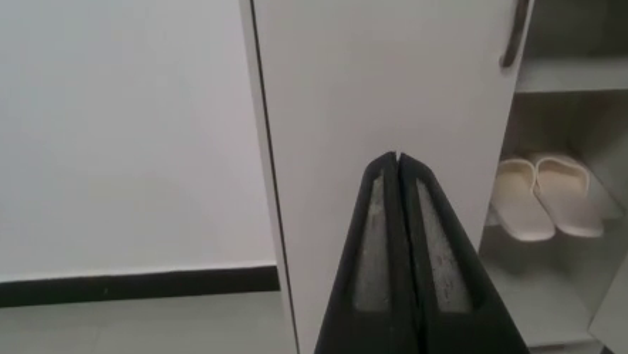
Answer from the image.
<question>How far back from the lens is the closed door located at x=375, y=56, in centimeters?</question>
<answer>40.4 cm</answer>
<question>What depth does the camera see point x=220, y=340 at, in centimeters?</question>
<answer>88.4 cm</answer>
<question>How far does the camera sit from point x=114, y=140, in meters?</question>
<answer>0.767 m</answer>
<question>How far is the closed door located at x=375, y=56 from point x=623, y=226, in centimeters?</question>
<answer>46.8 cm</answer>
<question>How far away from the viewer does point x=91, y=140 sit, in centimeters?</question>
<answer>76.8 cm</answer>
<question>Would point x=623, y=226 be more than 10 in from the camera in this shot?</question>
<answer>yes</answer>
